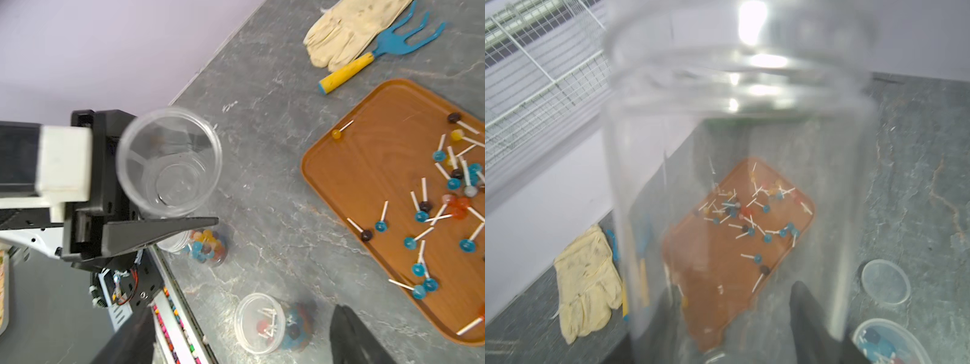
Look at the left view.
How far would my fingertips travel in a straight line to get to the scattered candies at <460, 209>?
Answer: 0.388 metres.
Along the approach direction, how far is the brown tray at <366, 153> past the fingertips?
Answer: It's 0.359 metres.
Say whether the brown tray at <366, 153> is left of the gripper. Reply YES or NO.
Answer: NO.
